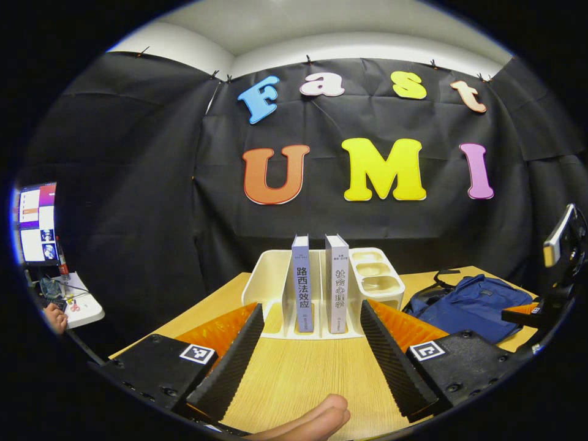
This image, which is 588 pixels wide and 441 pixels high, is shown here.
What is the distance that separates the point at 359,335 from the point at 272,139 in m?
0.877

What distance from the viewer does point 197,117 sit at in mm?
796

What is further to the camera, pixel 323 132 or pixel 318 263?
pixel 323 132

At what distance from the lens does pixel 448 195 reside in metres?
0.599

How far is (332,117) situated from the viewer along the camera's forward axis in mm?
737

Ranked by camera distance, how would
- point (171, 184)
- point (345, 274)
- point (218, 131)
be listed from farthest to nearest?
1. point (218, 131)
2. point (171, 184)
3. point (345, 274)

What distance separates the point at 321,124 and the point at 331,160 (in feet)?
0.690

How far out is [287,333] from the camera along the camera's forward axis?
14.76 inches

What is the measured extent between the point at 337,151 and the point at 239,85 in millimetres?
750

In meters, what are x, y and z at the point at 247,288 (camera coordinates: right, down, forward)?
(-0.100, 0.161, 0.378)

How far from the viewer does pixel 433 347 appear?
0.054 meters

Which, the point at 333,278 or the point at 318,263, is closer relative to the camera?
the point at 333,278

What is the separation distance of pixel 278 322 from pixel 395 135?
34.49 inches

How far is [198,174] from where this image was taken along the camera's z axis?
834 millimetres

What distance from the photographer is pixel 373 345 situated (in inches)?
3.73

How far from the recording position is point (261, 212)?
2.661 feet

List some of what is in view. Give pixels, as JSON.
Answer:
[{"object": "white ceiling", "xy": [311, 18]}, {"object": "cluttered side desk", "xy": [79, 304]}, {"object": "wooden table", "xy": [299, 373]}, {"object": "computer screen", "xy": [37, 223]}]

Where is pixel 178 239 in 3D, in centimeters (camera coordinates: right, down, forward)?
(-52.2, 9.2, 76.0)
